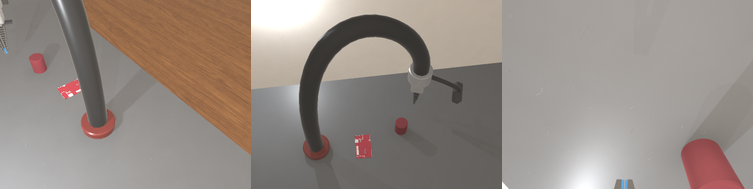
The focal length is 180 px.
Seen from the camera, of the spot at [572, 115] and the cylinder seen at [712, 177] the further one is the spot at [572, 115].
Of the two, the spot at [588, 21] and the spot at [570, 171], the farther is the spot at [570, 171].
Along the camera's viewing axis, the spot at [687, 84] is 7 inches out.
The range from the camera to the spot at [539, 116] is 8 inches.
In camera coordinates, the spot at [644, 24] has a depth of 6 inches.
